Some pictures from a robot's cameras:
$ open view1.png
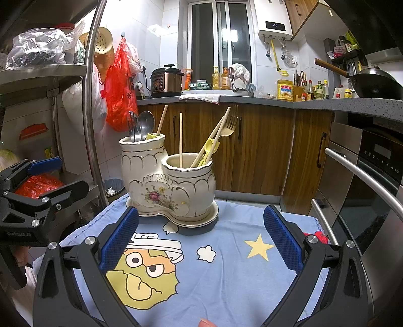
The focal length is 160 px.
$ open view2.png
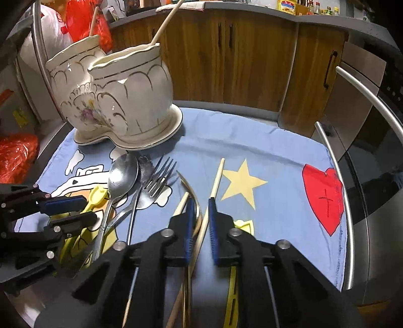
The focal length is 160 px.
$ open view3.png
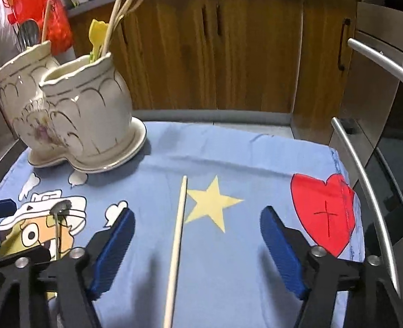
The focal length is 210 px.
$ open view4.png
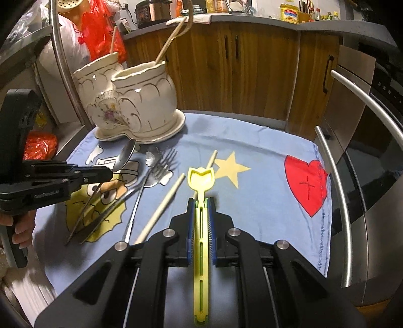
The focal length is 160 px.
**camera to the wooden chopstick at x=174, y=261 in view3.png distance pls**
14.2 cm

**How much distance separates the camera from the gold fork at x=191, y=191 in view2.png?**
14.8 cm

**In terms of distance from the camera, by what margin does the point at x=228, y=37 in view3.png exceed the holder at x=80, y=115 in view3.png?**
65.8 cm

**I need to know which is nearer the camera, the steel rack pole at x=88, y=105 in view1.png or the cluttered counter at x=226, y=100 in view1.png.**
the steel rack pole

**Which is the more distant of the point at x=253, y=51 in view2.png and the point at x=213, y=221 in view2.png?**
the point at x=253, y=51 in view2.png

